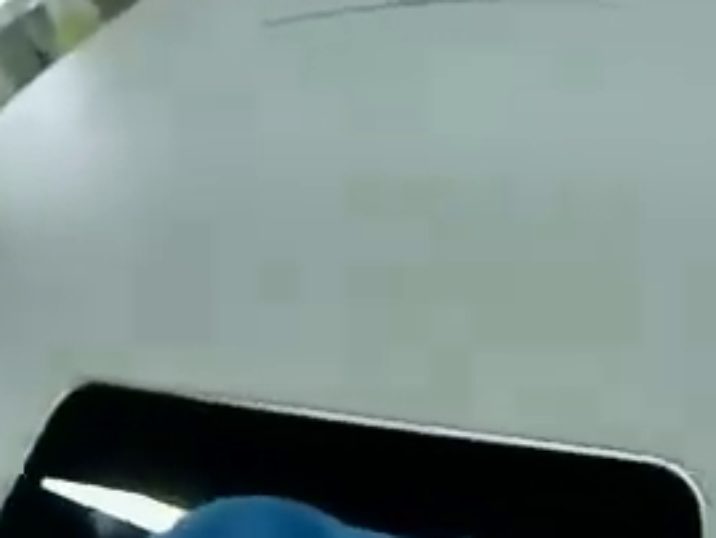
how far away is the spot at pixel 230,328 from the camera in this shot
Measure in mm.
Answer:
Roughly 209 millimeters from the viewpoint.
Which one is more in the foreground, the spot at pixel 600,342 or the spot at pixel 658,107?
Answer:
It's the spot at pixel 600,342.
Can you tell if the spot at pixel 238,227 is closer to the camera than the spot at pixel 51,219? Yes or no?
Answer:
Yes
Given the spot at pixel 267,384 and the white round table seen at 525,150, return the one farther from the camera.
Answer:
It's the white round table seen at 525,150.
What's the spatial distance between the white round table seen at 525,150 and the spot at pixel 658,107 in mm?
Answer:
The distance is about 86 millimeters.
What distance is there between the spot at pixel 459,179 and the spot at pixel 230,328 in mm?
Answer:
About 116 millimeters apart.
